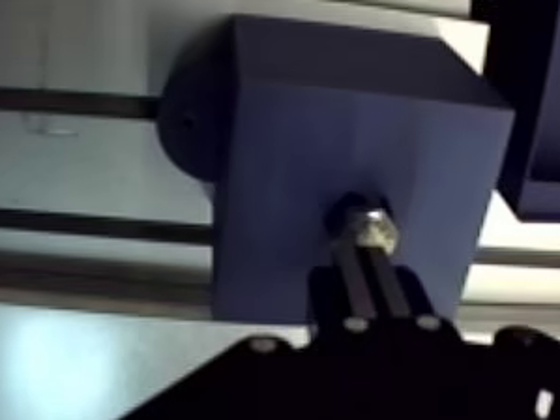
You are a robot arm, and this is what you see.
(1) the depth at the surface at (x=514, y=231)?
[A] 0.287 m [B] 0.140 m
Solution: A
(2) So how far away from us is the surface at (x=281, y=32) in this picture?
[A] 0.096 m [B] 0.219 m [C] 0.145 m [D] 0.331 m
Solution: B
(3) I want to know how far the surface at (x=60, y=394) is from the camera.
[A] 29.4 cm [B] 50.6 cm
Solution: A
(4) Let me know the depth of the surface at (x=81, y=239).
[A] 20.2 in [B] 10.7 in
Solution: B
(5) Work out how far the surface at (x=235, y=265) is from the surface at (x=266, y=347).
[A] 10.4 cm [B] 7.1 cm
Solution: B
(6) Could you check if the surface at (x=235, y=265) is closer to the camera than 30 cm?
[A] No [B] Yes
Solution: B
